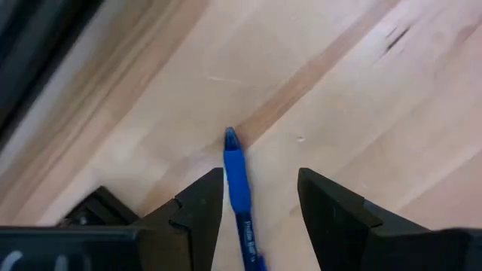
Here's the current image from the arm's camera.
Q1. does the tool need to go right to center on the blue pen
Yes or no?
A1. no

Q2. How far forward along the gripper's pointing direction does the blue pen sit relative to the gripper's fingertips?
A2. Moving straight along its axis, the tool tip reaches the level of the blue pen after 1.0 cm.

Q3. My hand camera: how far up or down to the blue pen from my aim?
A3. In end-effector coordinates, the vertical delta from the gripper's pointing axis to the blue pen is 1.3 cm down.

